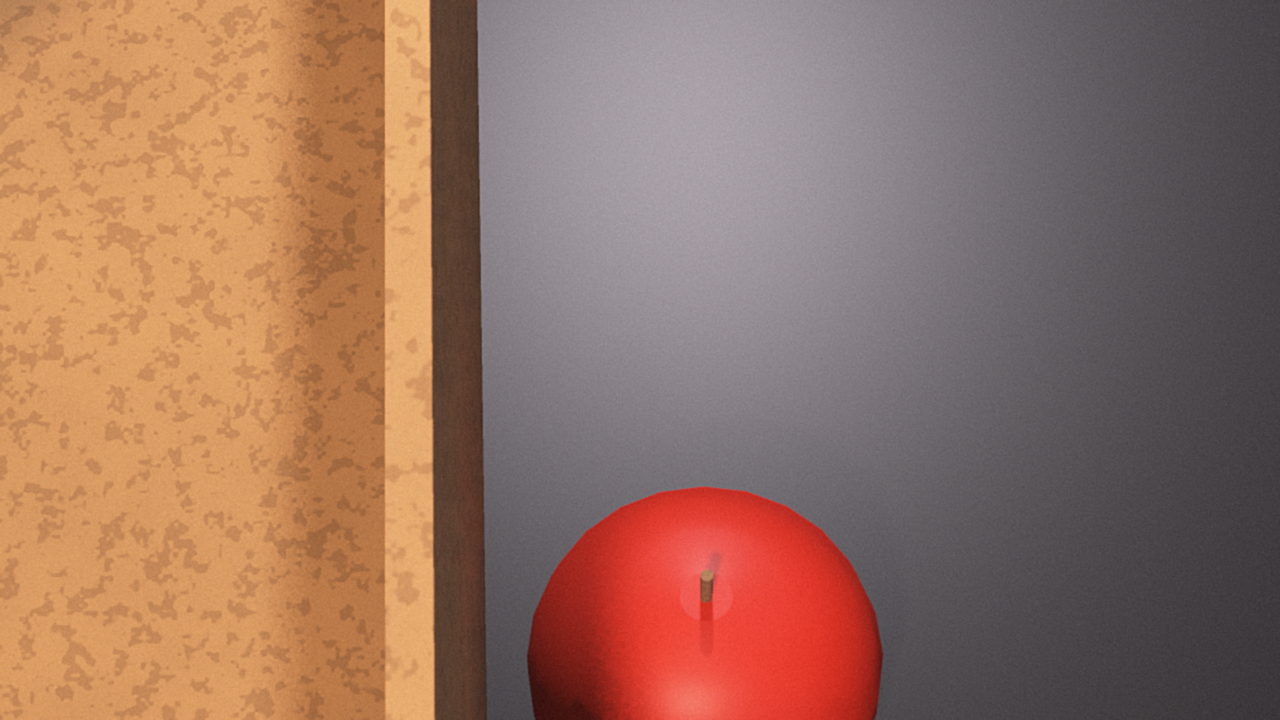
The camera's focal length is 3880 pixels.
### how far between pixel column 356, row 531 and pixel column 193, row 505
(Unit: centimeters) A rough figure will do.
4

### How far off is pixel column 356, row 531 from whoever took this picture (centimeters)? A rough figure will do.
84

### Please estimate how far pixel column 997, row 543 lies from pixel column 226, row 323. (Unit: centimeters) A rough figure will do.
18

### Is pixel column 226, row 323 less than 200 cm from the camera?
Yep

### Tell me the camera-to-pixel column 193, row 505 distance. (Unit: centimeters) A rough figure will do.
84

